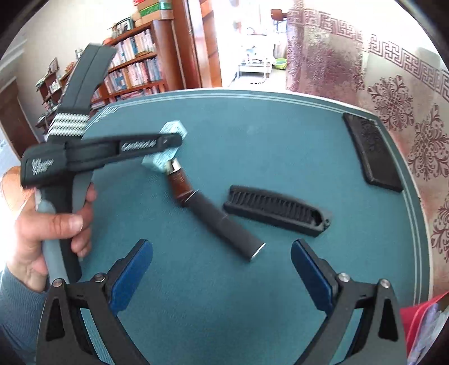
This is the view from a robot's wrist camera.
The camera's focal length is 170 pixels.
Could you tell me the width of the black comb at (267, 207)? No need to be exact. Reply in plain English.

About 3 cm across.

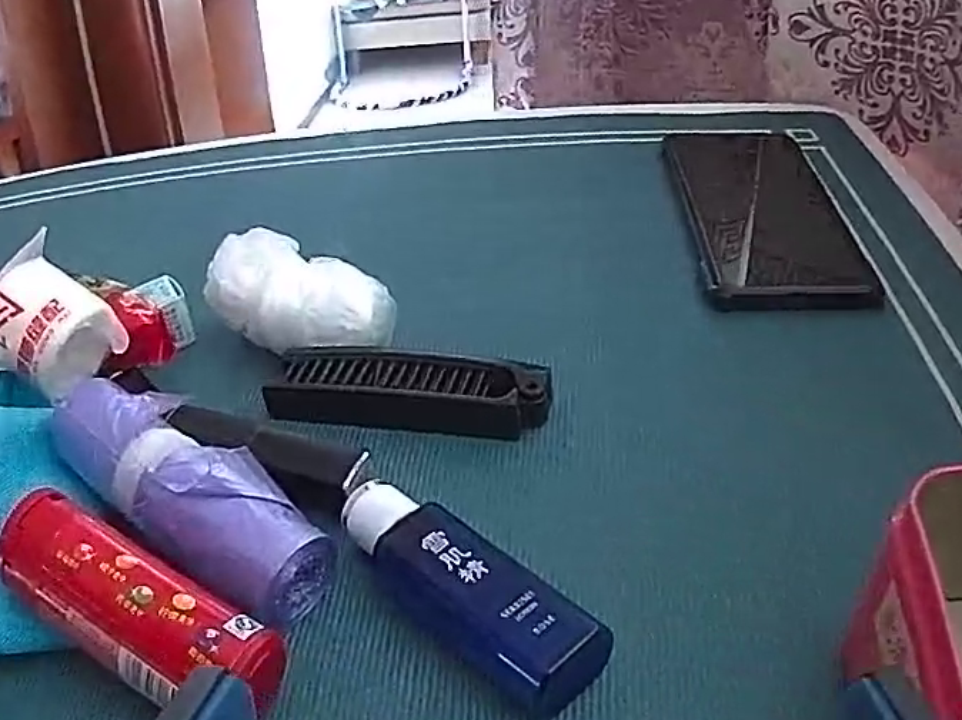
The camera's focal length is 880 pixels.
Could you tell me the width of the blue lotion bottle at (503, 618)? No need to be exact. Reply in plain English.

About 3 cm across.

